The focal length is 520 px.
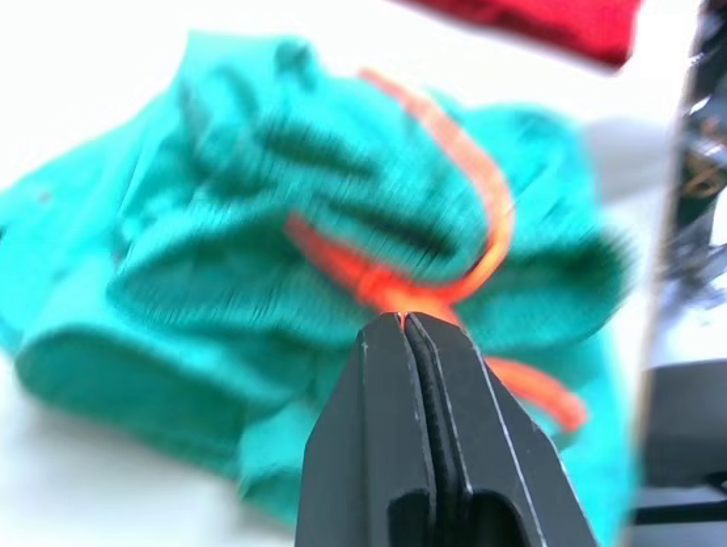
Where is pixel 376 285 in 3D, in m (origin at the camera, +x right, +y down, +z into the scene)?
(0.003, 0.003, 0.125)

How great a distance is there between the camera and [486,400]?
68 millimetres

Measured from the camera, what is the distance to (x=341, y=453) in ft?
0.206

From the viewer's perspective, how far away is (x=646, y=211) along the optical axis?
28.9 centimetres

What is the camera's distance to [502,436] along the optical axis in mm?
64

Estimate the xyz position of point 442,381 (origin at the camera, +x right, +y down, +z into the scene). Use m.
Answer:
(0.011, 0.014, 0.070)

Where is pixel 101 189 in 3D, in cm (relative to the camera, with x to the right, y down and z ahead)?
(-8.3, -2.7, 16.1)

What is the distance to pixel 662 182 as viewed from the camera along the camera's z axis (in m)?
0.313

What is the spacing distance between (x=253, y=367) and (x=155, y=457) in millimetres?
36

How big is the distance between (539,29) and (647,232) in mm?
220

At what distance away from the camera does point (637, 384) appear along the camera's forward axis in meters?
0.170

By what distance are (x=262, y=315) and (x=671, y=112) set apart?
0.379m

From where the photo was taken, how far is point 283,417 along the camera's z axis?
0.129 m

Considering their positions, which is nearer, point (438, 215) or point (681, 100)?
point (438, 215)

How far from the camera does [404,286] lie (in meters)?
0.124

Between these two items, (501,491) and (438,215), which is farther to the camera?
(438,215)

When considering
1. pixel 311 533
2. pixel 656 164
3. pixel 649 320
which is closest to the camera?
pixel 311 533

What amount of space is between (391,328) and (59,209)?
0.138 metres

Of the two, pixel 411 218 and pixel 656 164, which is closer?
pixel 411 218

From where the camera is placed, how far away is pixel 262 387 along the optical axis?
128mm

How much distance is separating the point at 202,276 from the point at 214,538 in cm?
6.6

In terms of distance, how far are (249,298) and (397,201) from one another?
1.73 inches

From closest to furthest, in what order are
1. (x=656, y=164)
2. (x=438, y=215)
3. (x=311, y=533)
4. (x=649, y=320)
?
(x=311, y=533), (x=438, y=215), (x=649, y=320), (x=656, y=164)
